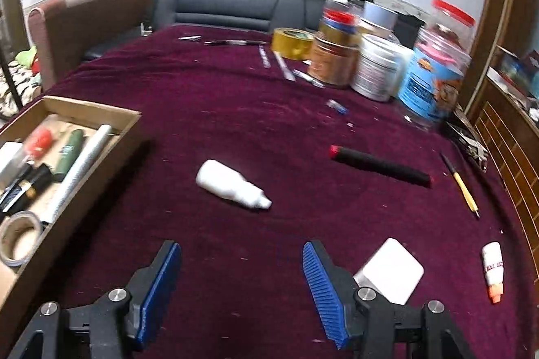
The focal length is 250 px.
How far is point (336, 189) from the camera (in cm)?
25.0
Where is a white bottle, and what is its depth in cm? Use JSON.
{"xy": [232, 189], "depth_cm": 22.0}
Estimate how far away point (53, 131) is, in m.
0.28
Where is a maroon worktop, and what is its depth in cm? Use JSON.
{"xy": [214, 108], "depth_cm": 33.4}
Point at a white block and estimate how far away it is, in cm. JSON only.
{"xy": [391, 276], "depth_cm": 15.9}
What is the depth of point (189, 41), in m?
0.53
